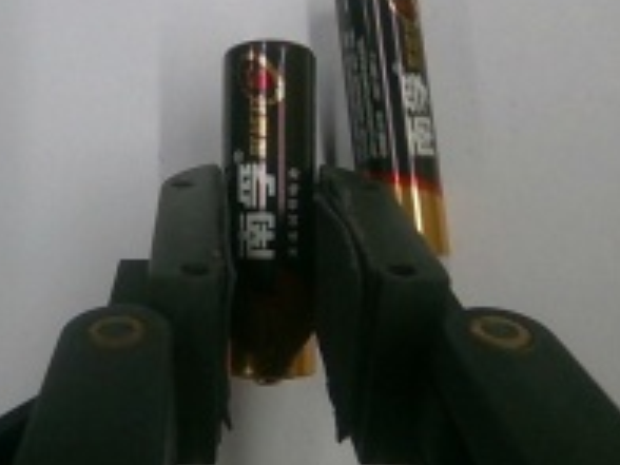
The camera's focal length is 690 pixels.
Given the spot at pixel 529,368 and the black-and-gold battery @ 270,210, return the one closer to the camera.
The spot at pixel 529,368.

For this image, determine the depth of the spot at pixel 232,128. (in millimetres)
About 98 millimetres.

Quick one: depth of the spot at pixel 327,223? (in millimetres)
About 93 millimetres.

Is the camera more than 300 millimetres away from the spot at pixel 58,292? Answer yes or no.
No.

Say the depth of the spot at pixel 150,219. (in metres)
About 0.122 metres.

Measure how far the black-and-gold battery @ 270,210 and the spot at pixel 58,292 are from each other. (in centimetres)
About 4.7 centimetres.

